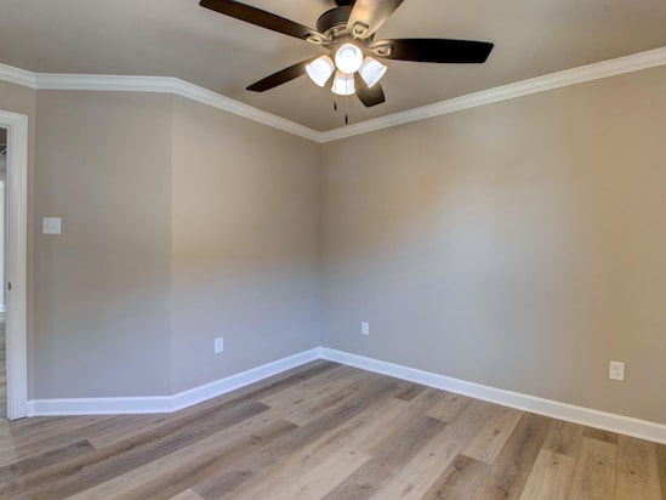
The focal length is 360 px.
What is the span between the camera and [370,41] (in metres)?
1.69

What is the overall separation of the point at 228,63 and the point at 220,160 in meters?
0.82

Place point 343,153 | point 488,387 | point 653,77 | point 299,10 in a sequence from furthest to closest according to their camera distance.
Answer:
point 343,153, point 488,387, point 653,77, point 299,10

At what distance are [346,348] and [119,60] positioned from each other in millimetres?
3123

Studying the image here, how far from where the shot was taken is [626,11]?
184cm

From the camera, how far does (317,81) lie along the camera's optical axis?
188cm

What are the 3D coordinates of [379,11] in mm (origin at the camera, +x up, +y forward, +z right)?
(930, 1394, 180)

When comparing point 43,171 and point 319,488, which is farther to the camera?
point 43,171

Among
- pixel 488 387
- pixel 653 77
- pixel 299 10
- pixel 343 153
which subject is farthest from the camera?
pixel 343 153

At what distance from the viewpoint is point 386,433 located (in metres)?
2.39

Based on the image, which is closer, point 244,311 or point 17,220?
point 17,220

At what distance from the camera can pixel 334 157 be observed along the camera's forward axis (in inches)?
153

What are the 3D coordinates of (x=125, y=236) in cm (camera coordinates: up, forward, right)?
(10, 263, -154)

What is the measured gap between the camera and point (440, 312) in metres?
3.11

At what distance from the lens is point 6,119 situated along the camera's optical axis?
7.89 ft

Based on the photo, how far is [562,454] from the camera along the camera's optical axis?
214 cm

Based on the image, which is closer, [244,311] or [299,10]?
[299,10]

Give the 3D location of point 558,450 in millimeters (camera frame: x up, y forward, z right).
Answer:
(-1222, 2180, 1372)

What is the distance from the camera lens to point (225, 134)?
3033 millimetres

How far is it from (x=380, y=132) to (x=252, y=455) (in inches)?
114

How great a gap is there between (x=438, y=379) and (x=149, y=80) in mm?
3323

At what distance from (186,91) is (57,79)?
0.86 m

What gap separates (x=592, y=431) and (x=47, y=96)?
4426 millimetres
